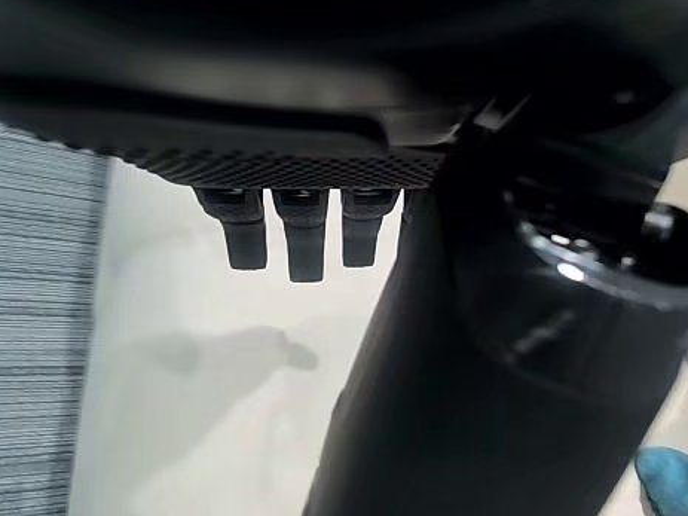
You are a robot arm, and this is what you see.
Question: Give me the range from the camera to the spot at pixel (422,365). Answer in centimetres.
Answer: Depth: 7.3cm.

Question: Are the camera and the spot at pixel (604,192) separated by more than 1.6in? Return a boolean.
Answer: true

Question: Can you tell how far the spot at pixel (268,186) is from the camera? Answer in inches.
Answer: I'd say 3.6in.

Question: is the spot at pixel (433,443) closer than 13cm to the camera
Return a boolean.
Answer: true

